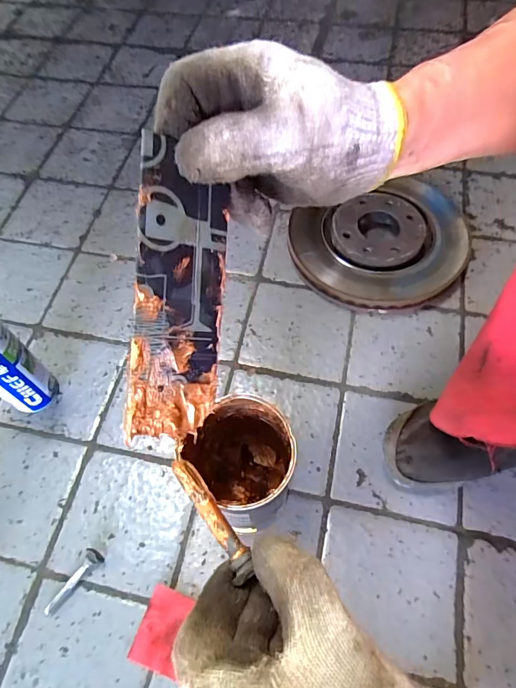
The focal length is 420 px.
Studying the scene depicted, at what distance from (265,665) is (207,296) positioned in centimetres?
18.7

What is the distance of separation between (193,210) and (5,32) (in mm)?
1231

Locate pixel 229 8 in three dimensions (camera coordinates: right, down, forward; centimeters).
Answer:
(-7.3, -78.9, 106.7)

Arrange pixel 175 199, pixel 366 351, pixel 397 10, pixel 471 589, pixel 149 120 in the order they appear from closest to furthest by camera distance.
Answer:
pixel 175 199
pixel 471 589
pixel 366 351
pixel 149 120
pixel 397 10

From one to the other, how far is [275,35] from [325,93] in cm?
95.5

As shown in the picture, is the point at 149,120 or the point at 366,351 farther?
the point at 149,120

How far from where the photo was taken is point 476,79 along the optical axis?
0.28 meters

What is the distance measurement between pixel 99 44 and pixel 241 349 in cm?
91.1

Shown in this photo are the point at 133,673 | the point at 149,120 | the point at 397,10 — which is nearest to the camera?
the point at 133,673

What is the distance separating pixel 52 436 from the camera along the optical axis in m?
0.53

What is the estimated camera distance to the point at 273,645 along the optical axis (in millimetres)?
211

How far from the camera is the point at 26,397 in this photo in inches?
20.33

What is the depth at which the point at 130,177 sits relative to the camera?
2.629 ft

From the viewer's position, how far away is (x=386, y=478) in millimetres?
504

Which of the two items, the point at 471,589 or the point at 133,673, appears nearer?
the point at 133,673

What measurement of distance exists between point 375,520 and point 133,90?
95.3 cm

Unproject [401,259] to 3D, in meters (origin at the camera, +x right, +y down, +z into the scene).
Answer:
(0.211, -0.121, 0.644)

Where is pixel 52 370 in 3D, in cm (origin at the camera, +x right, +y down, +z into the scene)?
(-29.7, 4.1, 58.7)

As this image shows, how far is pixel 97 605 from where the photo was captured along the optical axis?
16.97 inches

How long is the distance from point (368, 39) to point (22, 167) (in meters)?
0.80

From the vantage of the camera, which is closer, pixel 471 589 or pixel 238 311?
pixel 471 589

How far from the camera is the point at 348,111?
0.24 meters

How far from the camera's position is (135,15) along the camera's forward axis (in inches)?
43.71
